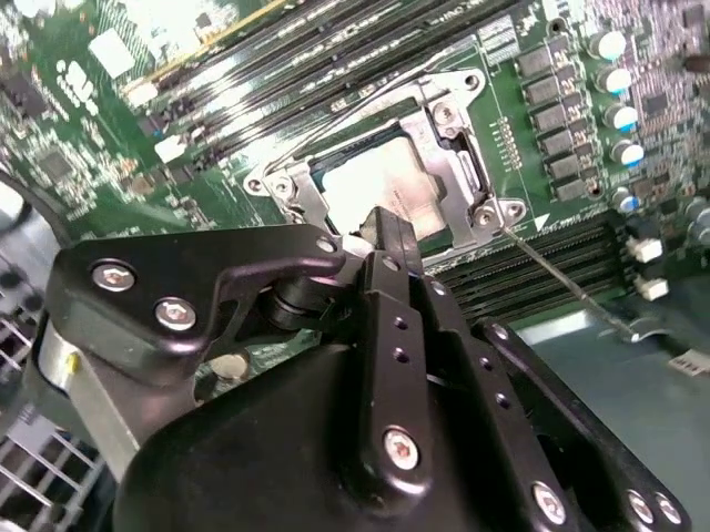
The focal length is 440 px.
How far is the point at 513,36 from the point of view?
0.15 m

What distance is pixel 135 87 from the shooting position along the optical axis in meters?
0.15

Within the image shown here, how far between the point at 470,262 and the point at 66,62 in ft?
0.60

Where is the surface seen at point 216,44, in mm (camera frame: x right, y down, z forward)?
(-49, -79, 157)

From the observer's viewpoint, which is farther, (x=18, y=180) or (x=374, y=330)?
(x=18, y=180)

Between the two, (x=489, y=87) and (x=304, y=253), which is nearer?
(x=304, y=253)

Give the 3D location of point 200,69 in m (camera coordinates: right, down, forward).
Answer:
(-0.056, -0.071, 0.160)

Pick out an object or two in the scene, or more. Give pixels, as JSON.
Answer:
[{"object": "thin wire lever", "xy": [566, 282]}]

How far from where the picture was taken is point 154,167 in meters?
0.18

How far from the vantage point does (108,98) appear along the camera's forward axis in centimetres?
17.1

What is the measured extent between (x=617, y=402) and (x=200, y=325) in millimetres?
165

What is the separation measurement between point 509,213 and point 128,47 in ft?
0.53

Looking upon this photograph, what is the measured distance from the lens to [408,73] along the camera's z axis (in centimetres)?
15.9

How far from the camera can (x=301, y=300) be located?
111mm

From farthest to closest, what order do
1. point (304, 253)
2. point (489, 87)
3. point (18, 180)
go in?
point (18, 180) > point (489, 87) > point (304, 253)

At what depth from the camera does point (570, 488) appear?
0.09m

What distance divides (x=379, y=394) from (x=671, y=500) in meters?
0.07

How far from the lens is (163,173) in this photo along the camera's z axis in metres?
0.18
